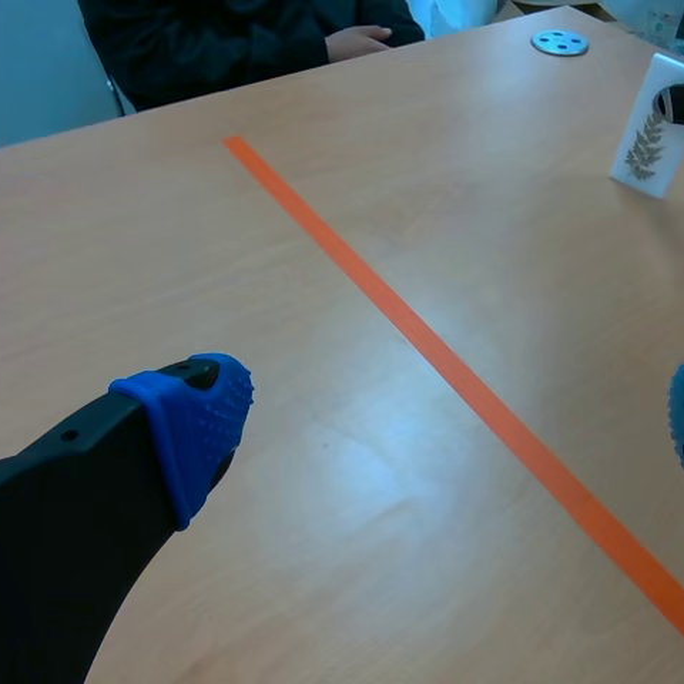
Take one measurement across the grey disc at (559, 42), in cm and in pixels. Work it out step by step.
True size: about 7.2 cm
Edge pixels: (532, 39), (587, 46)
Size in pixels = sqrt((587 - 532)^2 + (46 - 39)^2) = 55 px
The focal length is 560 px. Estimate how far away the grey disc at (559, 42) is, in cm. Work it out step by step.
Depth = focal length * true size / size in pixels = 560 * 7.2 / 55 = 73.3 cm
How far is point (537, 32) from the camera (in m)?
0.752
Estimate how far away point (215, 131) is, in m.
0.554
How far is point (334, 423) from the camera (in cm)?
34.9
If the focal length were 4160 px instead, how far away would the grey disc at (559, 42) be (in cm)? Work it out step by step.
Depth = focal length * true size / size in pixels = 4160 * 7.2 / 55 = 544.6 cm
